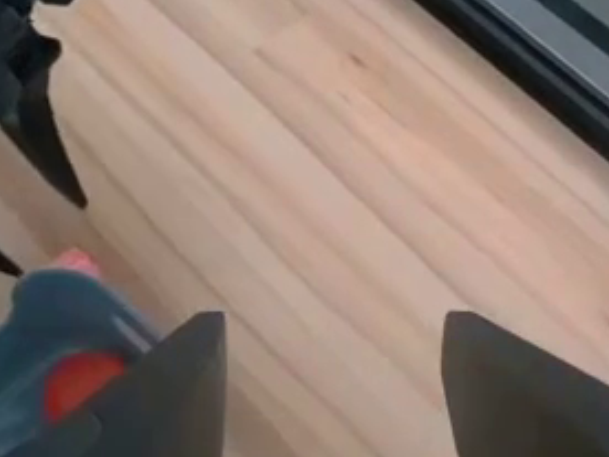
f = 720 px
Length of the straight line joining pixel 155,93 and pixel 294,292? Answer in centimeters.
roughly 14.0 centimetres
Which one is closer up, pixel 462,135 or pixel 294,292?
pixel 294,292
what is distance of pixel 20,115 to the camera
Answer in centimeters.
roughly 27.4 centimetres
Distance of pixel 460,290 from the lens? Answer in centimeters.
roughly 37.4 centimetres
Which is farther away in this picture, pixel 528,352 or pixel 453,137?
pixel 453,137
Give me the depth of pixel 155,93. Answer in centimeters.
roughly 40.1 centimetres
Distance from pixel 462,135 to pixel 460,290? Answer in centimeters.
roughly 9.6 centimetres
